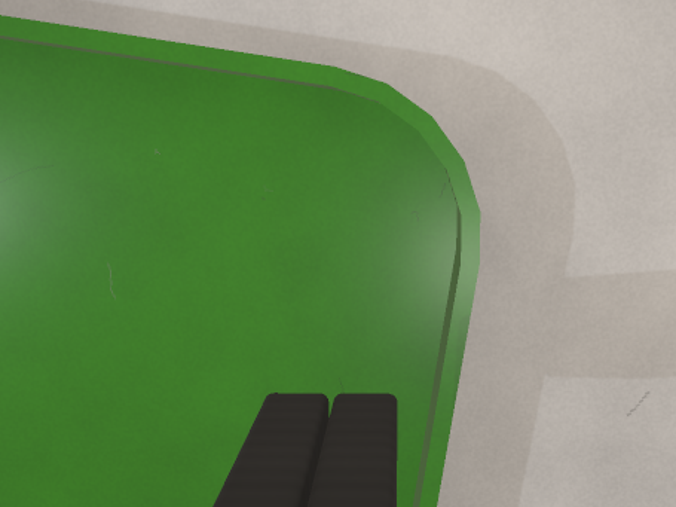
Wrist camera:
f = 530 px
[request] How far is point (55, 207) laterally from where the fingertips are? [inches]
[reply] left by 2.3 inches
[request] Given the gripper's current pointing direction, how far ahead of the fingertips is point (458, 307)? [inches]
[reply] about 0.8 inches
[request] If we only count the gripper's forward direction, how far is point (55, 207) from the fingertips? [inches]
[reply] about 1.4 inches
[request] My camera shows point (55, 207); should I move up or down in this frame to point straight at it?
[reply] up
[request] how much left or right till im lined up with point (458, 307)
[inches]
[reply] right by 0.8 inches
